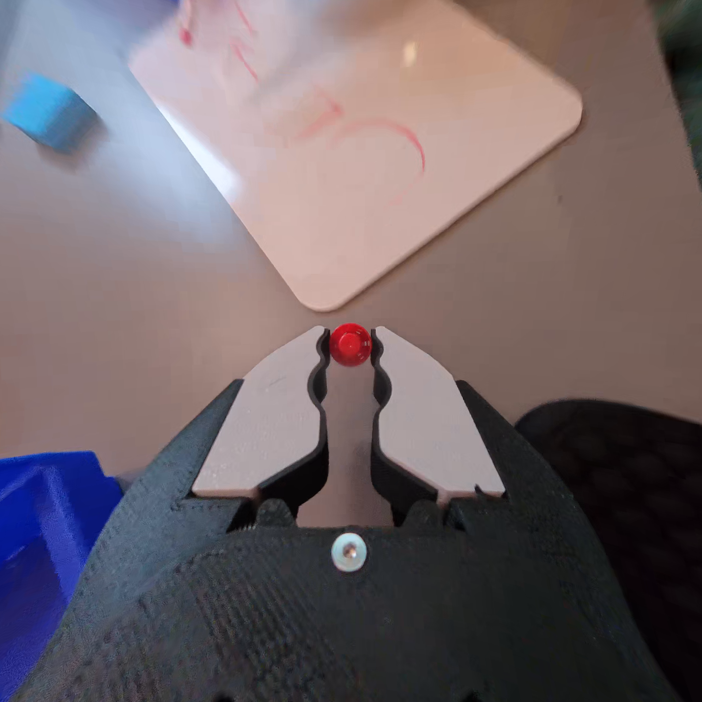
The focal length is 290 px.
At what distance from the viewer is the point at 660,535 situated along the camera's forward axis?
128 millimetres

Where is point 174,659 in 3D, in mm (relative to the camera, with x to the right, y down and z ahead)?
(-23, 41, 39)

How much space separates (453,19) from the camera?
226mm

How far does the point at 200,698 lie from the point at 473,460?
0.061m

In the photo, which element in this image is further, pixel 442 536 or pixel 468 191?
pixel 468 191

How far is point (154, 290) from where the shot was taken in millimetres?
216

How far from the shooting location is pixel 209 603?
44 mm

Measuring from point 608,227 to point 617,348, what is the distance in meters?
0.075

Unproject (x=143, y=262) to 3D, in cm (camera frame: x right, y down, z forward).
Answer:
(-15.7, -6.7, 22.2)

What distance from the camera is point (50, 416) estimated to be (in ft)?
0.673

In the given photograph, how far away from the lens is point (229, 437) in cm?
7.5

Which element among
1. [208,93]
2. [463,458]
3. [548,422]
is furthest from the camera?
[208,93]

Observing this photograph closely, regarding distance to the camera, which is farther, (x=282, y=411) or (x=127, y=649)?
(x=282, y=411)

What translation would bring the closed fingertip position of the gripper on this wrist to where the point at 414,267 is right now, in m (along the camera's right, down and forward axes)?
(0.041, -0.046, 0.046)

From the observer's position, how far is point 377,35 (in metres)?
0.234

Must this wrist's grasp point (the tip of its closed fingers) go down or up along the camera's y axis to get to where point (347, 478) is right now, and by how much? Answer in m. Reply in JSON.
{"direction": "down", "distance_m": 0.082}

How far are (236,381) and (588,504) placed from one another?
0.533 feet

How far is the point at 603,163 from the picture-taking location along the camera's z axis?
0.187 metres

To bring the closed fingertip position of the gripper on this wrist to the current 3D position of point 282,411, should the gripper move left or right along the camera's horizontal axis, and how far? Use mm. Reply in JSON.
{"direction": "left", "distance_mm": 19}

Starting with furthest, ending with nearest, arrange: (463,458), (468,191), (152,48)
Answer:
(152,48) → (468,191) → (463,458)

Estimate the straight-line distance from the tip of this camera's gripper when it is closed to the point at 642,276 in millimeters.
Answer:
173

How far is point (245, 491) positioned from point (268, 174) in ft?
0.757

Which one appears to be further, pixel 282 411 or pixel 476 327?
pixel 476 327

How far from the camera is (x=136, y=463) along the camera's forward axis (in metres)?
0.189

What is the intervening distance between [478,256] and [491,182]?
53 mm

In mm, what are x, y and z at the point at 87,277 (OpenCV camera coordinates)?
(-203, -57, 227)

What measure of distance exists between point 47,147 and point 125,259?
0.154 meters
